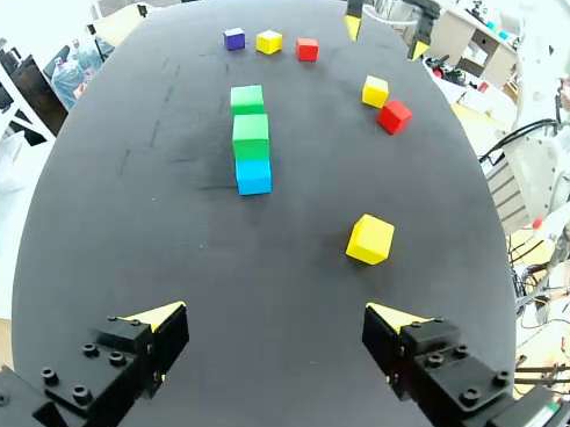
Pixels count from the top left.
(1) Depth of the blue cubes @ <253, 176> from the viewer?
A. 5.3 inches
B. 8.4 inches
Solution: B.
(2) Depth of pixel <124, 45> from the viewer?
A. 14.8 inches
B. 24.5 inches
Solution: A.
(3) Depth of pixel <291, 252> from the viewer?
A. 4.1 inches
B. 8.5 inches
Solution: B.
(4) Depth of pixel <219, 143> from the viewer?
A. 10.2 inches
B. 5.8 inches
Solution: A.
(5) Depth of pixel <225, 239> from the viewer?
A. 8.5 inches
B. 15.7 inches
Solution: A.
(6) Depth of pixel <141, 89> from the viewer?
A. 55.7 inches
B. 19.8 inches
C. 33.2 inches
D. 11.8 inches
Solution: D.
